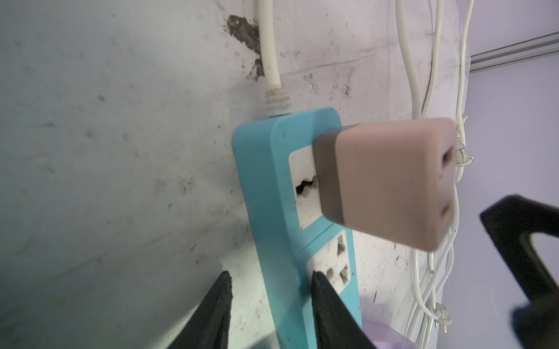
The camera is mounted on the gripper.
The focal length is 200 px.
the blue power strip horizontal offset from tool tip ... 0.2 cm to the left
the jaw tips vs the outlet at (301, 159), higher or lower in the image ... lower
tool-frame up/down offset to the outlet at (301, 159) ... 5.4 cm up
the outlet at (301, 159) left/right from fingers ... 1.3 cm to the right
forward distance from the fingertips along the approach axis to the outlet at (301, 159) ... 1.8 cm
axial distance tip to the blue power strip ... 1.3 cm
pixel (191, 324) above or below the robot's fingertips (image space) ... below
